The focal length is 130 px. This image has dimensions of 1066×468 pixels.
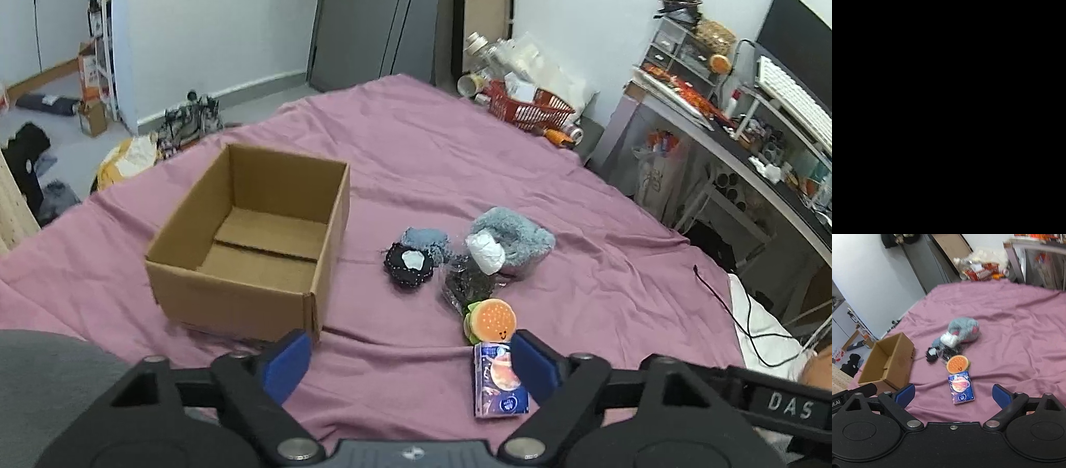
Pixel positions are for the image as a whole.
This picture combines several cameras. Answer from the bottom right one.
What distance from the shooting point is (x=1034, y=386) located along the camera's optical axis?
258 millimetres

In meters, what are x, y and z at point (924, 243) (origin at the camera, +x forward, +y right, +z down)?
(1.112, -0.277, -1.180)

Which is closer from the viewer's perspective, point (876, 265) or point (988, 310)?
point (988, 310)

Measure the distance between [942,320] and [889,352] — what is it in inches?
10.26

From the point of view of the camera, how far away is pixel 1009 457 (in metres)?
0.033

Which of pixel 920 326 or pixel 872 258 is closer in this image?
pixel 920 326

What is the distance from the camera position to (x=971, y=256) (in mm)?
858

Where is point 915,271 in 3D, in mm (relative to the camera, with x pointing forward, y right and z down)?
(1570, -471, -1093)

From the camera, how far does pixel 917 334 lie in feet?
1.845

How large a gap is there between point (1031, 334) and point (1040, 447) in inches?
14.93

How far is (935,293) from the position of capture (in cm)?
78.4

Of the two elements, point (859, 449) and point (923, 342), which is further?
point (923, 342)

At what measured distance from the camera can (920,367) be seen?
435mm

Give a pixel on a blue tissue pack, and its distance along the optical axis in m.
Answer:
(962, 390), 0.300 m

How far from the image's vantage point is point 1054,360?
26.6cm

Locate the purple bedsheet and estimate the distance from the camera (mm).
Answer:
[1022, 342], 341 mm

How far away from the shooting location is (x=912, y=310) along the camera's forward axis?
2.438 ft

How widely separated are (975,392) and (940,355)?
0.154 meters

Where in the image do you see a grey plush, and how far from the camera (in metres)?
(964, 330), 0.371 metres

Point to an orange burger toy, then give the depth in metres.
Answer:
[958,366], 0.345 metres

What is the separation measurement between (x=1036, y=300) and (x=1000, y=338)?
24.0 cm
